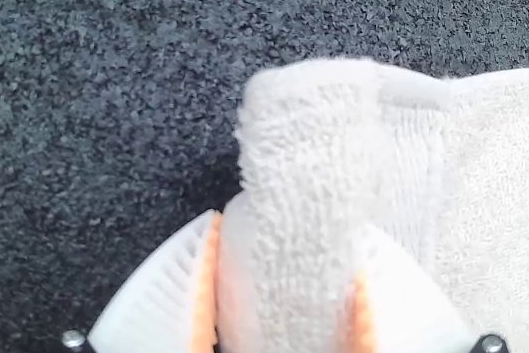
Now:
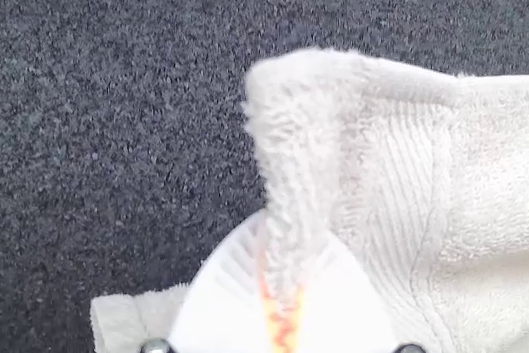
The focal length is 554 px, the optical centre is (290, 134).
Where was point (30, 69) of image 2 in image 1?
out of view
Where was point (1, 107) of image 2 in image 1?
out of view
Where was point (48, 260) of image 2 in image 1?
out of view
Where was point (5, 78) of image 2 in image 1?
out of view
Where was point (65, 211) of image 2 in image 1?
out of view
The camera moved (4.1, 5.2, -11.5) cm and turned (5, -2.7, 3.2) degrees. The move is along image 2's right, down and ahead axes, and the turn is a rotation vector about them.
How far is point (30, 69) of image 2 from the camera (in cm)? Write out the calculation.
Same point in image 1: out of view, so can't triangulate
Estimated depth ≈ 21.2 cm
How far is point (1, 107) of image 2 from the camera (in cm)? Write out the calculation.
Same point in image 1: out of view, so can't triangulate
Estimated depth ≈ 20.3 cm
